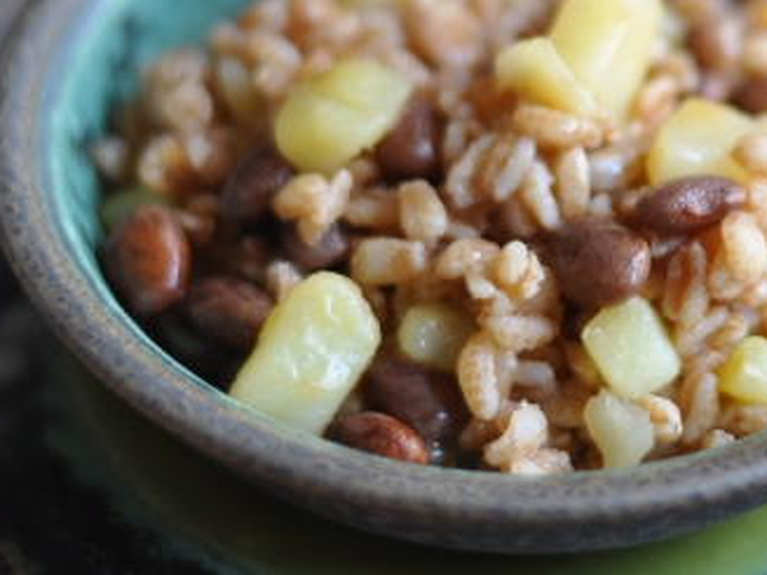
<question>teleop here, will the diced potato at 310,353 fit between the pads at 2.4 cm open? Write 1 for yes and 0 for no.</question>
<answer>1</answer>
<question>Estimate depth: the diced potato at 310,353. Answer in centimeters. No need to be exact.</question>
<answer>It's about 25 cm away.</answer>
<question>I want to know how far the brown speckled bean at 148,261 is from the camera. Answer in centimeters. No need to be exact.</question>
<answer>26 cm or so.</answer>
